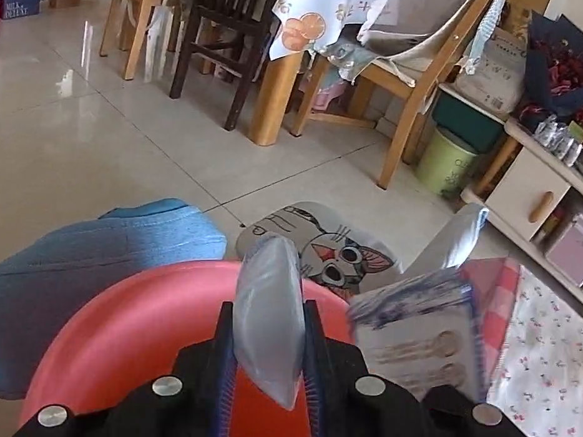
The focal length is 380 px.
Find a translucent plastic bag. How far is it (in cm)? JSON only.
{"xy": [269, 331], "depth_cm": 9.9}
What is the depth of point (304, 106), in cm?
145.1
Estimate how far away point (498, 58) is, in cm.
124.4
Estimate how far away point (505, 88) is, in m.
1.248
